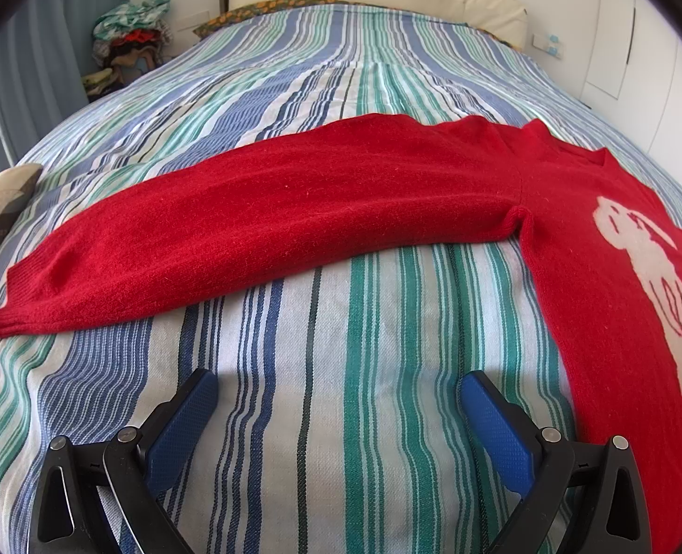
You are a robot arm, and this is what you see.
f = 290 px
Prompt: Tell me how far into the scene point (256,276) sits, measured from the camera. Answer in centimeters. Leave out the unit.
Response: 11.0

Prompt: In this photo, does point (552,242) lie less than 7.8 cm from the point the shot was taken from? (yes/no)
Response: No

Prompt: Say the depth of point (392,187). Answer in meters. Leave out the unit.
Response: 0.141

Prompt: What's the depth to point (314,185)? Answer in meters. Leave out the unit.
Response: 0.138

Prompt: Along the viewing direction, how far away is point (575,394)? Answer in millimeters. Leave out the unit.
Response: 79

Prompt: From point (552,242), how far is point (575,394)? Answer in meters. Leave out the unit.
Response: 0.085

